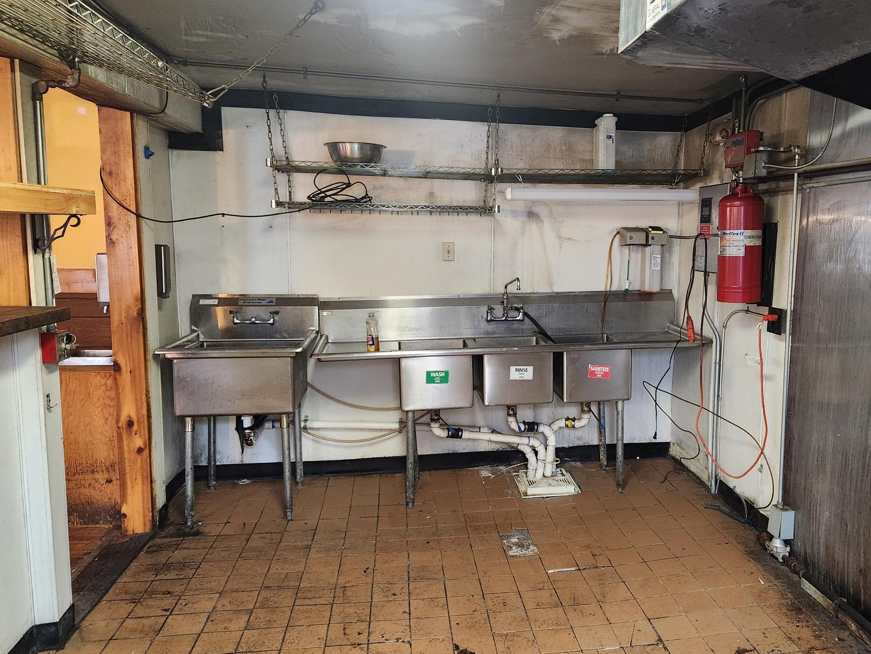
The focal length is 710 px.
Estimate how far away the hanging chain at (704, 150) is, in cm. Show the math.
Edges: (709, 120), (701, 175)
Physical span ≈ 33.4 cm
Apparent span = √((709 - 701)² + (175 - 120)²) = 56 px
Distance from the camera = focal length · physical span / apparent span = 710 · 33.4 / 56 = 423.5 cm
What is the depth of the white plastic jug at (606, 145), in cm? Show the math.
Edges: (605, 114), (604, 170)
Physical span ≈ 35.4 cm
Apparent span = √((605 - 604)² + (170 - 114)²) = 56 px
Distance from the camera = focal length · physical span / apparent span = 710 · 35.4 / 56 = 448.8 cm
